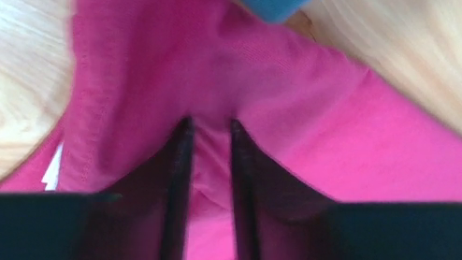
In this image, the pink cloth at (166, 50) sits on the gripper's left.
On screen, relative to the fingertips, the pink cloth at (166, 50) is higher.
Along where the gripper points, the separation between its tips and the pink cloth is 6 millimetres.
